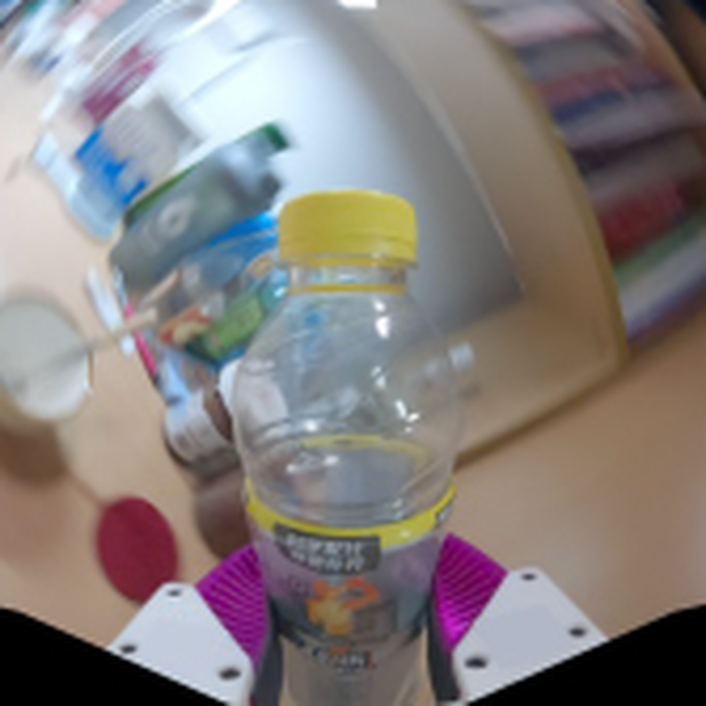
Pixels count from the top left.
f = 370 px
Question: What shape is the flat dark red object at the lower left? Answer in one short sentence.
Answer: It is a rounded oval.

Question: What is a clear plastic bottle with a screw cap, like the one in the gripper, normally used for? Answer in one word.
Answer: Drinking

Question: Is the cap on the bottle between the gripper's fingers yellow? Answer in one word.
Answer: Yes

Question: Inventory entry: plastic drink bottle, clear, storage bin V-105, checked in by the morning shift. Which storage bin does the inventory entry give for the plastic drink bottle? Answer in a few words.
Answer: Storage bin V-105

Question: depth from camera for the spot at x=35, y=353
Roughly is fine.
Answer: Approx. 19 cm.

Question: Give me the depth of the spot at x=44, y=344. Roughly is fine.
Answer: Approx. 19 cm.

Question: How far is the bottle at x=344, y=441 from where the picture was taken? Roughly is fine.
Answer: Approx. 8 cm.

